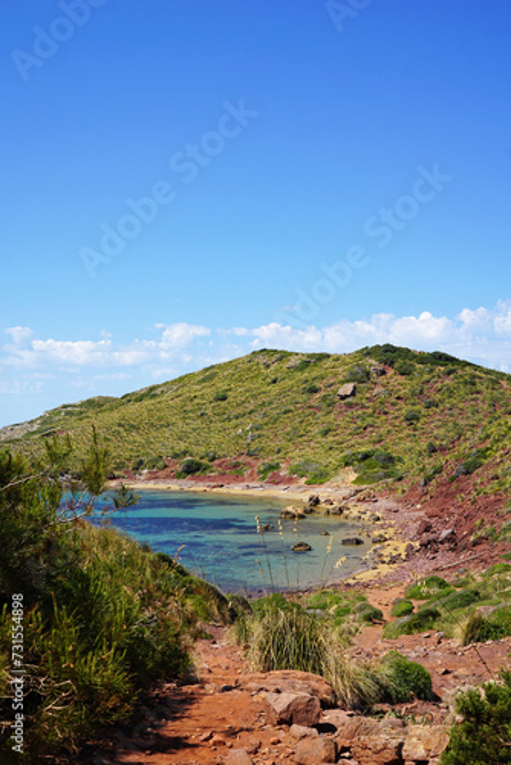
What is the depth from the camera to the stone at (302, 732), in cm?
544.9
